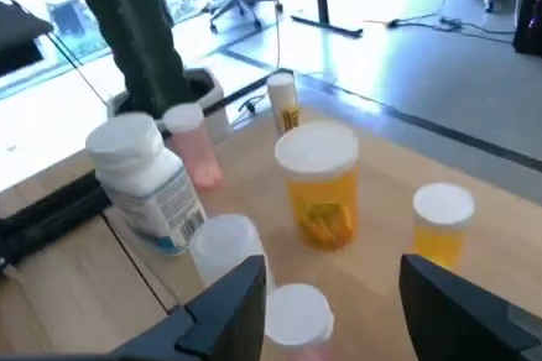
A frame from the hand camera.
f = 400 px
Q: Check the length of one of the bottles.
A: 77mm.
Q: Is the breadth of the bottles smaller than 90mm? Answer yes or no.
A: Yes.
